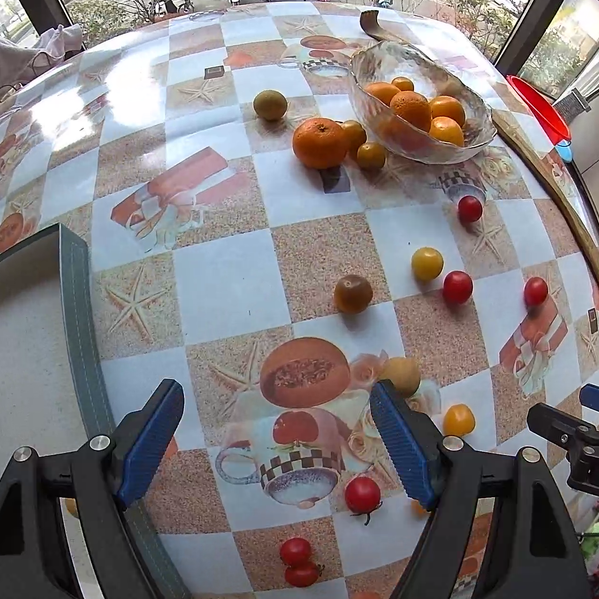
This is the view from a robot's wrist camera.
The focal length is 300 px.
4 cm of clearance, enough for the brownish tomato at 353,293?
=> yes
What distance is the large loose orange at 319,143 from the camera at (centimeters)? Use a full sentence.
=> The large loose orange at 319,143 lies at roughly 17.0 cm from the camera.
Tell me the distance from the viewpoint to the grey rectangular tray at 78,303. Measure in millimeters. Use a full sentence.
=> The estimated depth of the grey rectangular tray at 78,303 from the camera is 158 mm.
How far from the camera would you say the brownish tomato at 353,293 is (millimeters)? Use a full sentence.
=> From the lens, the brownish tomato at 353,293 is about 159 mm away.
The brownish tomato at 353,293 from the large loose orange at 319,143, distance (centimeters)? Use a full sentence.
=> The distance of the brownish tomato at 353,293 from the large loose orange at 319,143 is about 10.0 cm.
